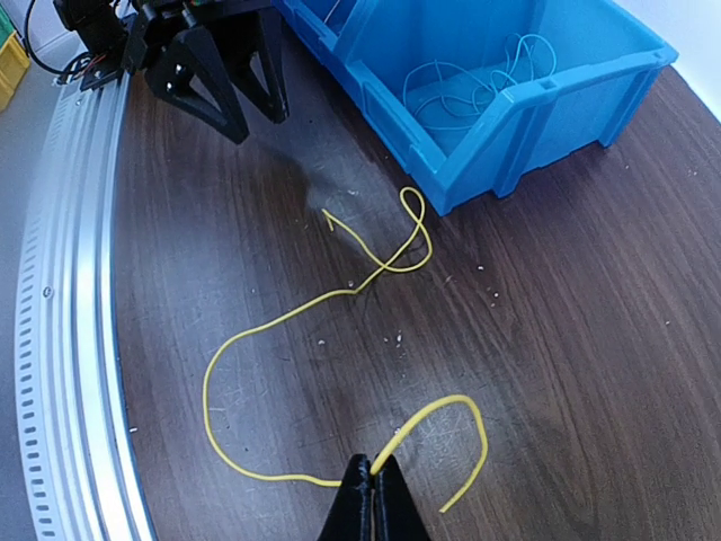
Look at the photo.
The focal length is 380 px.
Need the closer of the surface at (116, 194) and the surface at (135, 462) to the camera. Answer: The surface at (135, 462), it seems.
distance camera the surface at (72, 263)
Give it in centimetres. Answer: About 27.5 cm.
The surface at (361, 507) is it farther from camera than the surface at (78, 214)? True or false? Answer: False.
